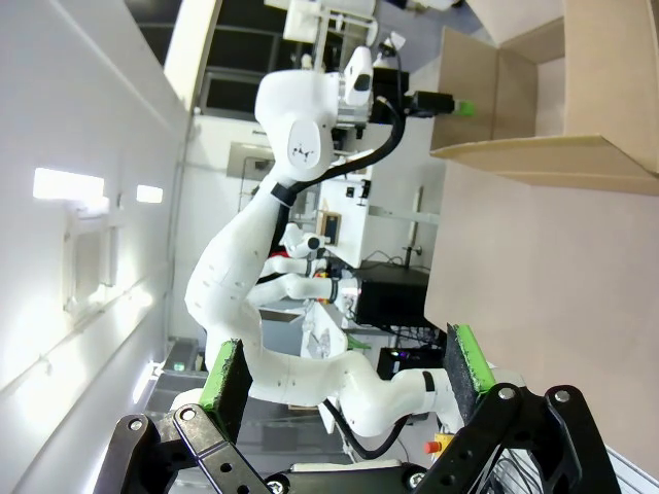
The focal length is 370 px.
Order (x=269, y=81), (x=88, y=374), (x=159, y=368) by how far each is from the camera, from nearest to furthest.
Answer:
(x=269, y=81)
(x=88, y=374)
(x=159, y=368)

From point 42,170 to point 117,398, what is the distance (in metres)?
2.478

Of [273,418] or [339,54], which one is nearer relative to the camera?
[273,418]

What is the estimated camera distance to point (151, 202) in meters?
3.940

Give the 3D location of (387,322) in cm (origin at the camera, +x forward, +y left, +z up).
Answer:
(196.2, -30.6, -35.7)

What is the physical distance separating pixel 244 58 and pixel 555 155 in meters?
5.733

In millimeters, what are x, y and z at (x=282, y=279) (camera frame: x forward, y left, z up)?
(1947, 249, -125)

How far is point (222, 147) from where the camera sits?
16.881 feet

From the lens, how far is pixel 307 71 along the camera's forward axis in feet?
1.777

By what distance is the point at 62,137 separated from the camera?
1863 millimetres

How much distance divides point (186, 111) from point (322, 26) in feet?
7.411

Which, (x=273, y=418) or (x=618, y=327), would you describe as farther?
(x=273, y=418)

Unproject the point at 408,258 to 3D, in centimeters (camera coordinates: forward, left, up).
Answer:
(299.5, -63.1, -2.6)

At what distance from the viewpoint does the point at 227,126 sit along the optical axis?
5119mm

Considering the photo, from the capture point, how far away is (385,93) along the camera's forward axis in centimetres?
54.4

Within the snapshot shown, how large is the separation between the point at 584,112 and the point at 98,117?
2954 mm

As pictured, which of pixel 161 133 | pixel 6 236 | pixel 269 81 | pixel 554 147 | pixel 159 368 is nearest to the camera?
pixel 554 147

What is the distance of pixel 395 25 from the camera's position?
11.646 feet

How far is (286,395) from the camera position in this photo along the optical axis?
2.455ft

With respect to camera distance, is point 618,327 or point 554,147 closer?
point 554,147

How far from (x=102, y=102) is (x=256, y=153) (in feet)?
9.877

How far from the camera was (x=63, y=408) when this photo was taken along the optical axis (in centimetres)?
203.1

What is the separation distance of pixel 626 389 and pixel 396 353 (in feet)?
5.930
